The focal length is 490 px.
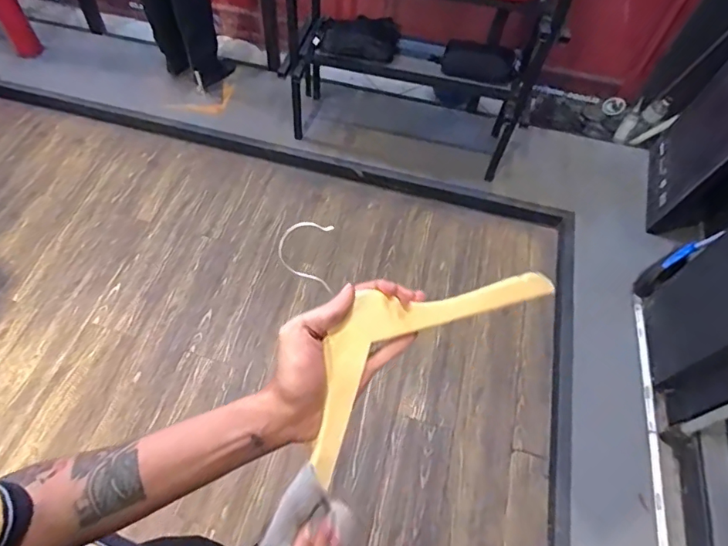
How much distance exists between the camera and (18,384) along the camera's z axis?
1529 mm

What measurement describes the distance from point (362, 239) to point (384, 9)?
3.805ft

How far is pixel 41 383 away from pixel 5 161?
1.063 m

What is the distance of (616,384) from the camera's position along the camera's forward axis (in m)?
1.576

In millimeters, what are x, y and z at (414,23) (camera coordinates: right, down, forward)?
(236, -1178, 2268)

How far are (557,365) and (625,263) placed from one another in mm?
475

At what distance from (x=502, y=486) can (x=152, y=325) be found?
124.2 centimetres

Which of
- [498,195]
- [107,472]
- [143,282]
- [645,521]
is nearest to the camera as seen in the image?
[107,472]

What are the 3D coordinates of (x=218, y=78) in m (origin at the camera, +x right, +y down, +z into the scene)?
(-0.654, -0.876, 2.127)

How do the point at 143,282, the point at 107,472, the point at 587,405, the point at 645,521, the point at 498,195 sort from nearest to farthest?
the point at 107,472 → the point at 645,521 → the point at 587,405 → the point at 143,282 → the point at 498,195

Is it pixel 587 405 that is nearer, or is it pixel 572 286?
pixel 587 405

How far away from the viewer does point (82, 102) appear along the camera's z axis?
2125mm

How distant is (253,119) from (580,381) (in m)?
1.633

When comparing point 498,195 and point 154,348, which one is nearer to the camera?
point 154,348

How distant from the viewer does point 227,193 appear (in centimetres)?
197.0

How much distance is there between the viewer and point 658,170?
2006 millimetres

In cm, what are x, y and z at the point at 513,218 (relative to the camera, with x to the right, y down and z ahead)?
(60.2, -22.0, 198.8)

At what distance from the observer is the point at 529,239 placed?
1.920 meters

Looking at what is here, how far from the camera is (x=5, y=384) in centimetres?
151.4

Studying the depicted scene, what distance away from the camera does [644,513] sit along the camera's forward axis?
4.519 ft

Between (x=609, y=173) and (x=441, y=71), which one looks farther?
(x=609, y=173)

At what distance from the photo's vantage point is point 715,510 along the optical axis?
129.4 cm

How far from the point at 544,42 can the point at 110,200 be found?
1.658m
